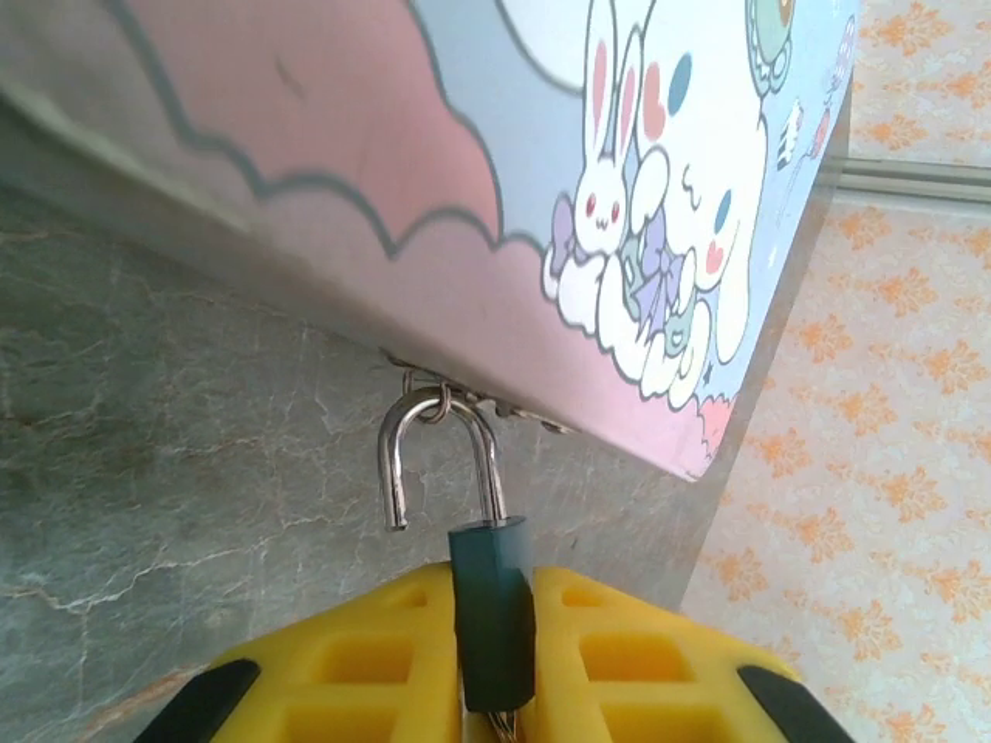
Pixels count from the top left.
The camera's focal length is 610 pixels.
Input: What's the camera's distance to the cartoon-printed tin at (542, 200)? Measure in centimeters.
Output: 6.6 cm.
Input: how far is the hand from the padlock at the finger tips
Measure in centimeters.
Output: 1.5 cm.
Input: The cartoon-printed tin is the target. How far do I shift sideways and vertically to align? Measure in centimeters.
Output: Right 0.5 cm and up 6.0 cm.
